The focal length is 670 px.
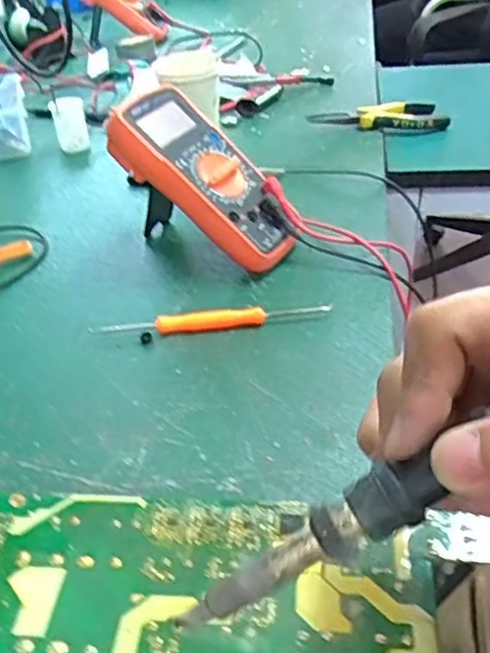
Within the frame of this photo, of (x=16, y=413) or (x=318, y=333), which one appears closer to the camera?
(x=16, y=413)

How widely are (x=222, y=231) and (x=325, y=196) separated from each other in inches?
7.77

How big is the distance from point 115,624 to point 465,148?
614 millimetres

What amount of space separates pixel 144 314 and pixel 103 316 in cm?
3.2

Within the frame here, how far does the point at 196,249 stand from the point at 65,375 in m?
0.185

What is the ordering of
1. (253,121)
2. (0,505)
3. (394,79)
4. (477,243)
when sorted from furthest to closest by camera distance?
(477,243), (394,79), (253,121), (0,505)

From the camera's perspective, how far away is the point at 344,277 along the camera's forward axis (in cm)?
54.0

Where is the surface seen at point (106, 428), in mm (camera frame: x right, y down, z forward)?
(-87, 64, 417)

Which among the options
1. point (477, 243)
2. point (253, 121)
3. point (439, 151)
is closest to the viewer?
point (439, 151)

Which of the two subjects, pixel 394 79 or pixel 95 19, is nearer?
pixel 394 79

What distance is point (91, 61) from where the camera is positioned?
41.67 inches

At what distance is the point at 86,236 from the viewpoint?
24.52 inches

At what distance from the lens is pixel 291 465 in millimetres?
383

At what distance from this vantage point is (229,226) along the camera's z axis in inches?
20.88

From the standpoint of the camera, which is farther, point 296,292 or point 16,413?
point 296,292

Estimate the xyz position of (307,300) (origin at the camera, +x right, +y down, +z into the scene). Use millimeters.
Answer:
(48, -20, 516)

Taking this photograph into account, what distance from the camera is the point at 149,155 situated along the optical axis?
1.732ft

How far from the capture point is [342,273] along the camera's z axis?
54.3 cm

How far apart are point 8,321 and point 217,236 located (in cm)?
17.8

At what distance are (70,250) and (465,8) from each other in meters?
1.583

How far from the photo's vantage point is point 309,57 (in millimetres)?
1030

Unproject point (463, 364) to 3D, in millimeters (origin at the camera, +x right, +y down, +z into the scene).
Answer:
(65, 12, 203)

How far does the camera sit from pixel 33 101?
0.912 meters
